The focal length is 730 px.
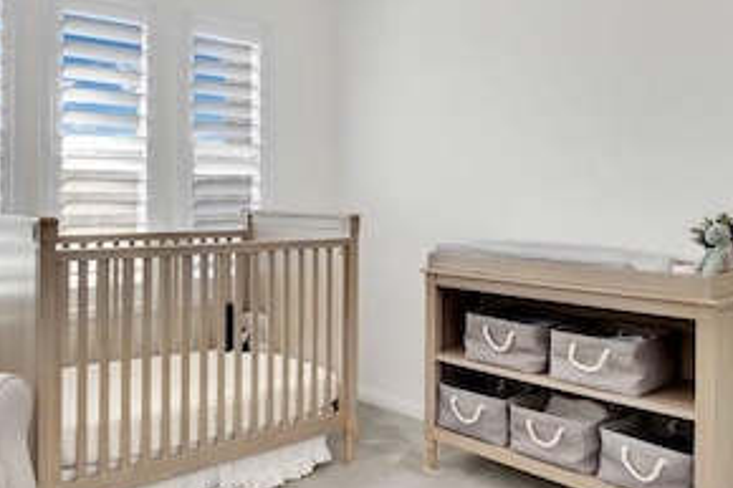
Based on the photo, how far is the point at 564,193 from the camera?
3355mm

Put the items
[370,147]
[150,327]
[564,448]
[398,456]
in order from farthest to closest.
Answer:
[370,147] → [398,456] → [564,448] → [150,327]

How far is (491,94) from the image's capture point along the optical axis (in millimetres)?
3591

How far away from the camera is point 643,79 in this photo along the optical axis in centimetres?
311

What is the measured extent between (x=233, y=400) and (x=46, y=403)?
0.76 m

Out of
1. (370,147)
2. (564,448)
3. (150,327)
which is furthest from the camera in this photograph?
(370,147)

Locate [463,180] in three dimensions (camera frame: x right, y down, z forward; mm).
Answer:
(457, -321, 3720)

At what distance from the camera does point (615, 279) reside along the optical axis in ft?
8.80

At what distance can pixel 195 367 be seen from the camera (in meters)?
2.99

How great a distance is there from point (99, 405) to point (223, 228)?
1.50 m

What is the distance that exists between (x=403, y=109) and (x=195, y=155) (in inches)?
45.3

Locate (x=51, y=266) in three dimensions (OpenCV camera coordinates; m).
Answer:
(-1.00, 0.07, 2.18)

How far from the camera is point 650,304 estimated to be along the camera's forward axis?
2.60 meters

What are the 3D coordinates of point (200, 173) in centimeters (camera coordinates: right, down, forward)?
(-87, -37, 365)

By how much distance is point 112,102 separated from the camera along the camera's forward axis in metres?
3.23

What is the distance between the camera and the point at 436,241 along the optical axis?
385 cm

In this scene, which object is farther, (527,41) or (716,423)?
(527,41)

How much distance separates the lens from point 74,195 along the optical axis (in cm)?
312

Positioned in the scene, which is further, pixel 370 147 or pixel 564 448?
pixel 370 147

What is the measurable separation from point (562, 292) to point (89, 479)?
179 centimetres

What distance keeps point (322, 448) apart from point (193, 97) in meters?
1.81

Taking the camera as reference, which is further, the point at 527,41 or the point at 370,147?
the point at 370,147

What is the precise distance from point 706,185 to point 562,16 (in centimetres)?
96
